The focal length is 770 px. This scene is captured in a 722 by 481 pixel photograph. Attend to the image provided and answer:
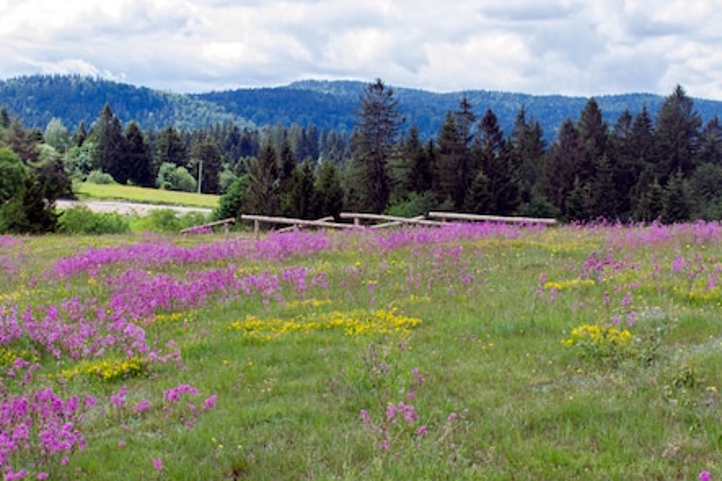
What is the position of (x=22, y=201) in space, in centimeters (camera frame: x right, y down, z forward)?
(-1957, -225, 4405)

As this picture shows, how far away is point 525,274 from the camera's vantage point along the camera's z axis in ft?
49.5

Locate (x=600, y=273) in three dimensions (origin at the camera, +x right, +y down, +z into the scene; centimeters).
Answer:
(430, 59, 1398)

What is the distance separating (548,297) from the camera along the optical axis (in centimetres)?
1236

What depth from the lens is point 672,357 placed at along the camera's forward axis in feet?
28.8

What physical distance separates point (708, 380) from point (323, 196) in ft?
232

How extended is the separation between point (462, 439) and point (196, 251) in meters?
14.6

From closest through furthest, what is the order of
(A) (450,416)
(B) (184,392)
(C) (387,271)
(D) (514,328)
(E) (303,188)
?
(A) (450,416) < (B) (184,392) < (D) (514,328) < (C) (387,271) < (E) (303,188)

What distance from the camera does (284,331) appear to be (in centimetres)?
1142

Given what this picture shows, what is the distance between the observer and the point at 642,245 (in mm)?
17332

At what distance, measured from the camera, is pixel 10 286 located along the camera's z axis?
18121 mm

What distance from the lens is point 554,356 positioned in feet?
30.8

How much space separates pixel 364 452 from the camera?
674cm

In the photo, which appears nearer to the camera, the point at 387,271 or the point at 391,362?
the point at 391,362

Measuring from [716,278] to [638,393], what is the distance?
19.3ft

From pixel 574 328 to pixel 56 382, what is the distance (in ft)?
22.0

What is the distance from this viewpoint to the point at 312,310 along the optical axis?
12.9m

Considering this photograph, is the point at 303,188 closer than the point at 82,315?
No

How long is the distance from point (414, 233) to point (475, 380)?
12.4 metres

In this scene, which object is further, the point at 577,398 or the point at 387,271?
the point at 387,271

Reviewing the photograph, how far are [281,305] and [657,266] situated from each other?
22.6ft

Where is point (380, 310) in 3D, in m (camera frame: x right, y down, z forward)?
(0.31, 1.12, 12.35)

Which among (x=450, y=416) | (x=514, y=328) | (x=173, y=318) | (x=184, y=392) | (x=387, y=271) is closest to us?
(x=450, y=416)
